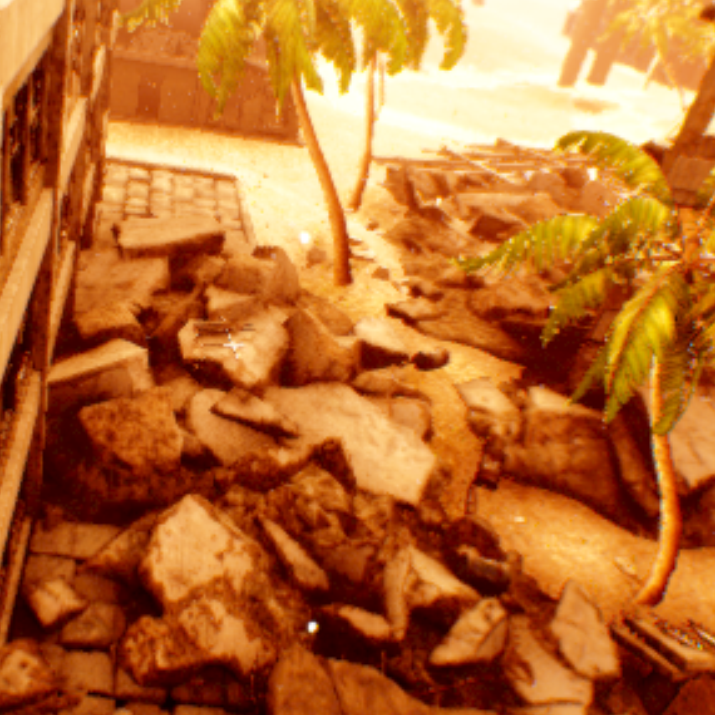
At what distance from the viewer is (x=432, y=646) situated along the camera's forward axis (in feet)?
44.8

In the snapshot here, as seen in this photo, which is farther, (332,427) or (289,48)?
(289,48)

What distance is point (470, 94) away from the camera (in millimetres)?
74522

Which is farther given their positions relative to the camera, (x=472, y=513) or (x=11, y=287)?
(x=472, y=513)

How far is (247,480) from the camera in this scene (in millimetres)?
14763

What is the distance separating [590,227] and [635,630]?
285 inches

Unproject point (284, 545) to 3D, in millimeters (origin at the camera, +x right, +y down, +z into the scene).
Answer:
(-1332, 3199, 13723)

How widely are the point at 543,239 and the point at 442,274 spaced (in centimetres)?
1285

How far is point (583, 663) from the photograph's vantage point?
14.6 meters

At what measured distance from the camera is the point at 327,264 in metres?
27.1

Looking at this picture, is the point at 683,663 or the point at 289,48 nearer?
the point at 683,663

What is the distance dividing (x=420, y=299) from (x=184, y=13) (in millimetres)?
31563

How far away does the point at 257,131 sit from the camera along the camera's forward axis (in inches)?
1540

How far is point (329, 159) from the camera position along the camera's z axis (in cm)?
3931

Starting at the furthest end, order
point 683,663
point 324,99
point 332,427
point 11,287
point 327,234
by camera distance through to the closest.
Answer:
point 324,99, point 327,234, point 332,427, point 683,663, point 11,287

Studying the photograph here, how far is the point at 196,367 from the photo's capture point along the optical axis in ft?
53.4

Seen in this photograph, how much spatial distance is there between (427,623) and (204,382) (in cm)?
653

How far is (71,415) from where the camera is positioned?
14555mm

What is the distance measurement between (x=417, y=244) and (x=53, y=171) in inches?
763

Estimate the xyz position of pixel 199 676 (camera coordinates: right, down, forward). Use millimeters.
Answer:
(-2494, 4900, 12163)

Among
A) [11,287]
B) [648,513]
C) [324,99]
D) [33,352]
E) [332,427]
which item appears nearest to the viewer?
[11,287]

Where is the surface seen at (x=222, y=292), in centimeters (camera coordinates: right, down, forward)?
(-335, -157, 1896)

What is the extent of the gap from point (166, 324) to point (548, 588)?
969cm
